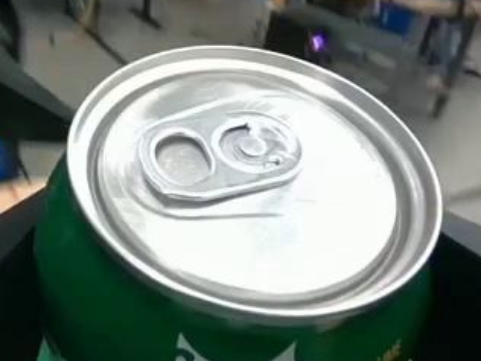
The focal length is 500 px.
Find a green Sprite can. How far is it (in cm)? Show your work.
Pixel: (238, 230)
Opposite edges: (40, 226), (439, 226)
Apparent size = 439 - 40 = 399 px
Physical size ≈ 6.0 cm
Depth = focal length · physical size / apparent size = 500 · 6.0 / 399 = 7.5 cm
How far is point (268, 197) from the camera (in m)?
0.07
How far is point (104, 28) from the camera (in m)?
4.21
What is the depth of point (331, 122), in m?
0.08
